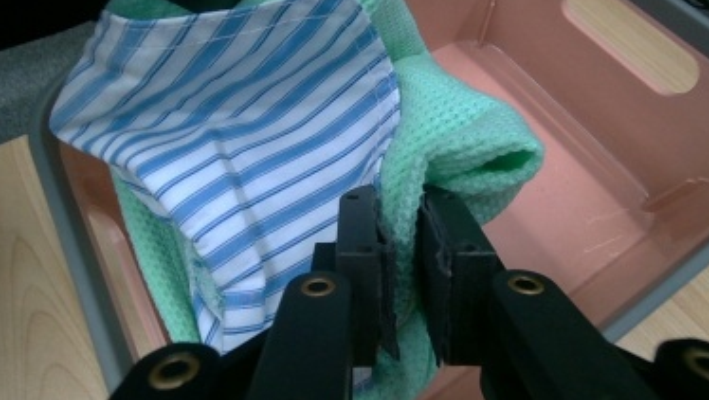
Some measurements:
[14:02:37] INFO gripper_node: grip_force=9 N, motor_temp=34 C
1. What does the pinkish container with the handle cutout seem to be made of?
Hard plastic
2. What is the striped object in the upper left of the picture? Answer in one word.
Cloth
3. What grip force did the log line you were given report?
9 N
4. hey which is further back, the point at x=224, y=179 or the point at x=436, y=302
point at x=224, y=179
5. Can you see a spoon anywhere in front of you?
No, there is no spoon in view.
